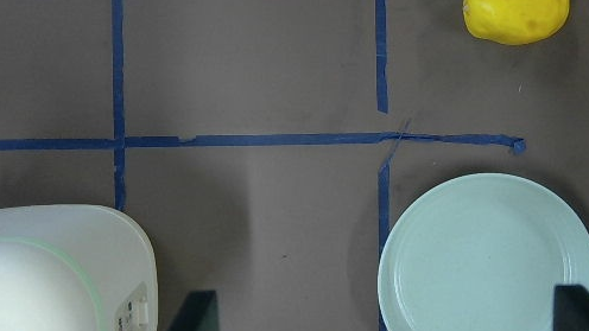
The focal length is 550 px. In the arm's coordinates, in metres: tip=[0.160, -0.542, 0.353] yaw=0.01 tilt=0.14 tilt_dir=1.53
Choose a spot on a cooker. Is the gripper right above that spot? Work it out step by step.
Cooker: at (54, 291)
Where the gripper would land: (354, 179)
Gap right in the picture ~ -0.193 m
Gap up in the picture ~ -0.049 m
Picture right, in the arm's axes = (cos(yaw), sin(yaw)) = (cos(0.01), sin(0.01)) = (1.000, 0.010)
Picture up, in the arm's axes = (-sin(yaw), cos(yaw)) = (-0.010, 1.000)
Move = gap right * picture right + gap up * picture up = -0.193 * (1.000, 0.010) + (-0.049) * (-0.010, 1.000) = (-0.193, -0.051) m
Goal = tip + move = (0.160, -0.542) + (-0.193, -0.051) = (-0.033, -0.593) m
Length of the move = sqrt((-0.193)**2 + (-0.051)**2) = 0.200 m
Lined up (within 0.02 m)? 0.200 >= 0.02, so no
